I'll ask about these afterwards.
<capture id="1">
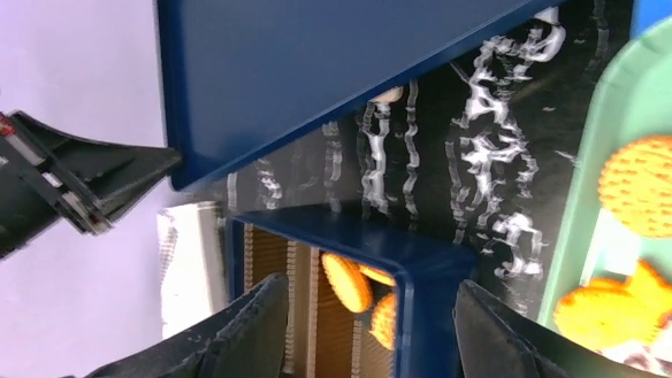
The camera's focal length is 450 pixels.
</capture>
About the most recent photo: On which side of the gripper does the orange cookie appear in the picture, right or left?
Right

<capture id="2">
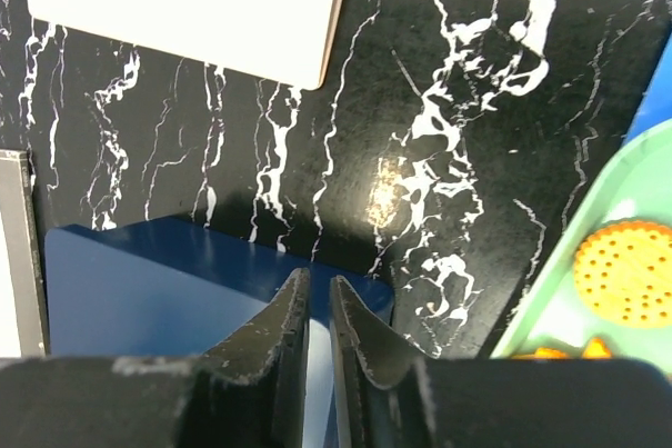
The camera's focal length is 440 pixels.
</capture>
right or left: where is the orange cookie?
Right

